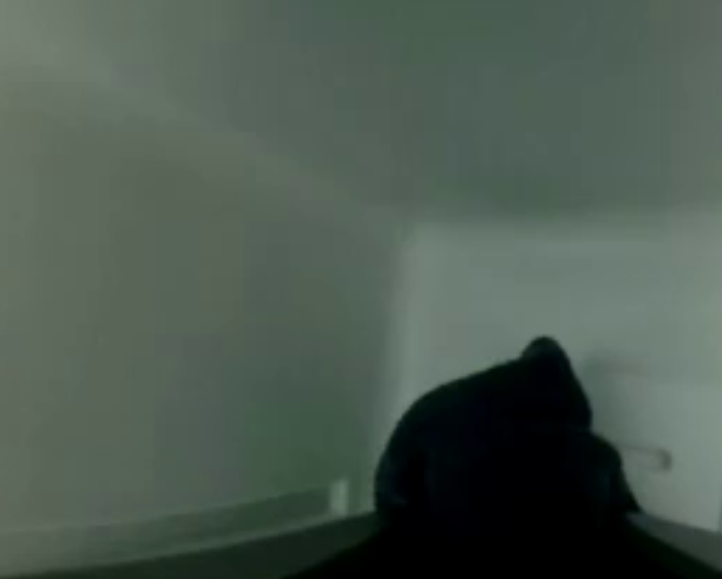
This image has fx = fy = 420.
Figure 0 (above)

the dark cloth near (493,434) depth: 8.5 centimeters
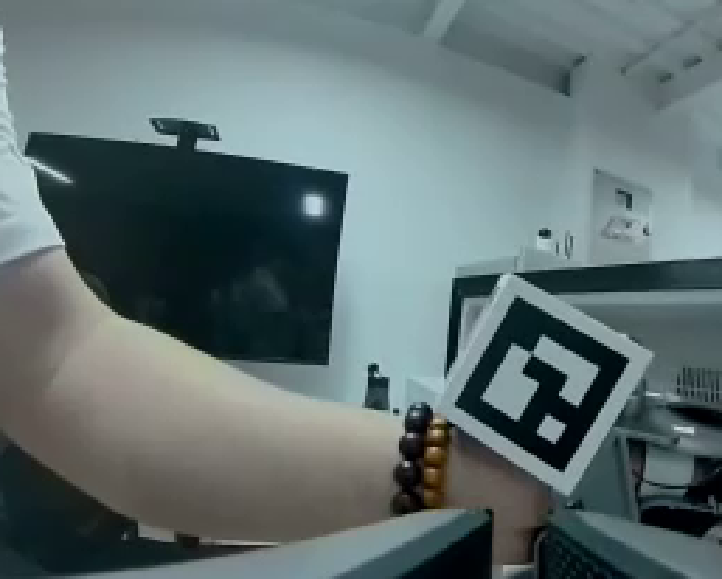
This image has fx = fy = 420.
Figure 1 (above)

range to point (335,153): 205.2 centimeters
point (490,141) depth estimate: 216.7 centimeters
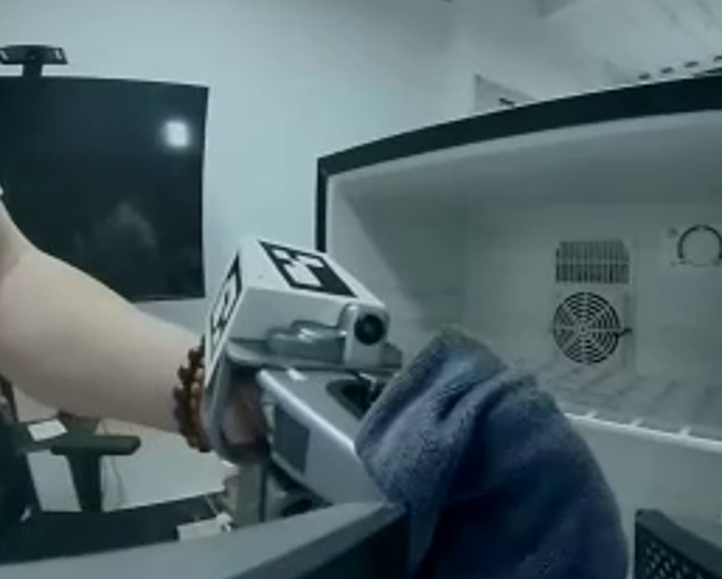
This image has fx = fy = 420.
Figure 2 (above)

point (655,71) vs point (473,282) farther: Point (655,71)
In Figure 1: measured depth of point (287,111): 203.9 centimeters
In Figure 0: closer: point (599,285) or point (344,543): Point (344,543)
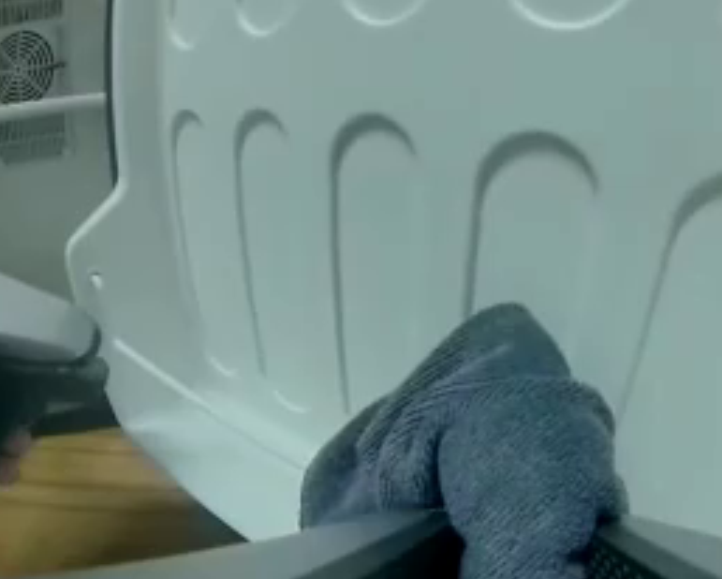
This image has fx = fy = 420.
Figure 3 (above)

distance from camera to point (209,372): 29.2 centimeters
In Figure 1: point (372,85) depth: 211.0 centimeters
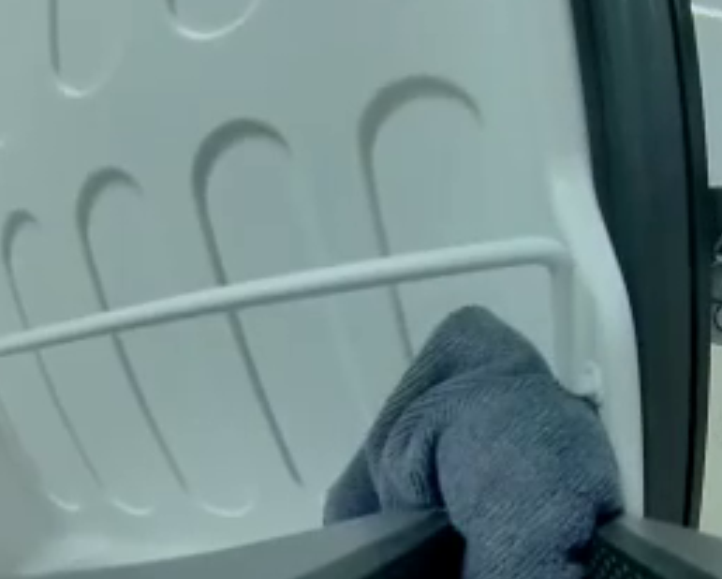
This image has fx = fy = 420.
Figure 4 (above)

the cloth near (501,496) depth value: 8.5 centimeters
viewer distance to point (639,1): 8.5 centimeters
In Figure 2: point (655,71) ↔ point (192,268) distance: 381.6 centimeters
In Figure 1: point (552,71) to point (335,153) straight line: 146.6 centimeters
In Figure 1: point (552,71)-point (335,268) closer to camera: Point (335,268)
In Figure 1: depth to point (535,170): 218.0 centimeters
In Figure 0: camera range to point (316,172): 12.2 centimeters
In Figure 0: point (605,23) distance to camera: 4.8 centimeters
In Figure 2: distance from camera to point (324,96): 202.5 centimeters
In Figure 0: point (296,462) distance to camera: 13.5 centimeters
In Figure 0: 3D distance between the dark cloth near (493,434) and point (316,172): 8.4 centimeters
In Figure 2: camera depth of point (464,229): 54.5 centimeters
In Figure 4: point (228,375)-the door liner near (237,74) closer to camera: The door liner near (237,74)
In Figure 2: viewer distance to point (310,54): 199.2 centimeters
